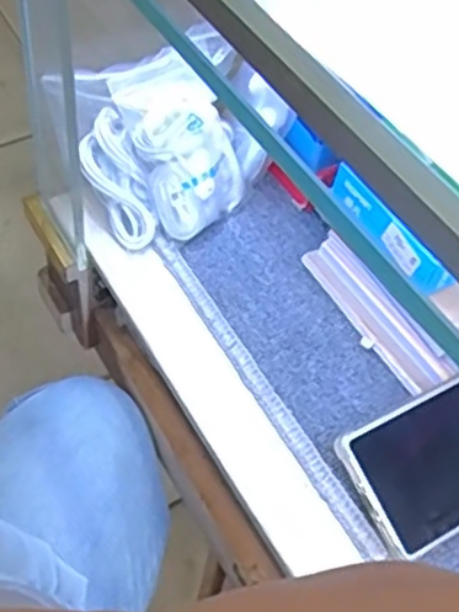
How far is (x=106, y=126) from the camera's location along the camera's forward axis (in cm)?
55.3

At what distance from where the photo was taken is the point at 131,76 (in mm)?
521

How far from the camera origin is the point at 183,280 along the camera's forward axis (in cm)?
55.6

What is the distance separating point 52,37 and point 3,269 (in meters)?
0.922

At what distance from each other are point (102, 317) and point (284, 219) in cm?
16.2

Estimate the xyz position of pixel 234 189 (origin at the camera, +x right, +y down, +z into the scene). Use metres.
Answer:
(0.003, -0.089, 0.591)

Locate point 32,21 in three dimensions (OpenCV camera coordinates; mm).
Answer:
(-121, -176, 465)

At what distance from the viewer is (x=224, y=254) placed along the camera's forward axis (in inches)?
22.50

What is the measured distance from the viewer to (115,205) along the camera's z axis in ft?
1.863

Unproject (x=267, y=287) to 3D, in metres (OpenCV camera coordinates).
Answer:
(0.026, -0.014, 0.560)

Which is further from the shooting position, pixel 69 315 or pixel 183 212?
pixel 69 315

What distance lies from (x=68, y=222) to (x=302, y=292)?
17.4 cm

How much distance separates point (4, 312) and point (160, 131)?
84.2 cm

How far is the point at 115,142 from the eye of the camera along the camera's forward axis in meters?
0.547

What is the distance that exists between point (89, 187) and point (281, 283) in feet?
0.514

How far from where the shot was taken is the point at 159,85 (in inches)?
20.83

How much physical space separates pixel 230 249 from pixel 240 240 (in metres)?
0.011

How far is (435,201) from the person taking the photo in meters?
0.262

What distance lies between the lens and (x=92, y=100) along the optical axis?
529mm
